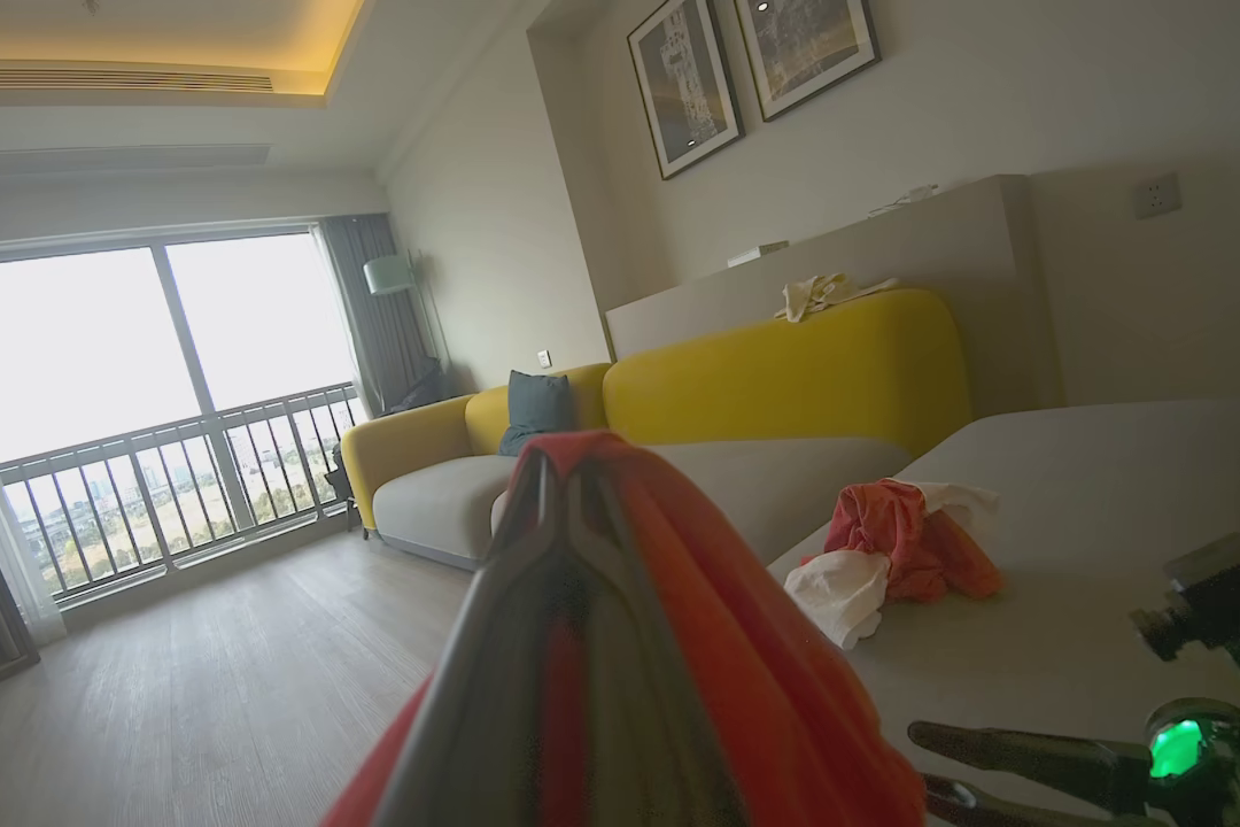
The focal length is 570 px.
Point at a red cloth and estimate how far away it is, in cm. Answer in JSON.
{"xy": [880, 520], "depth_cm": 57.5}
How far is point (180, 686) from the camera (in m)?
1.796
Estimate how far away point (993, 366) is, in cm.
132.9
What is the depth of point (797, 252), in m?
1.663
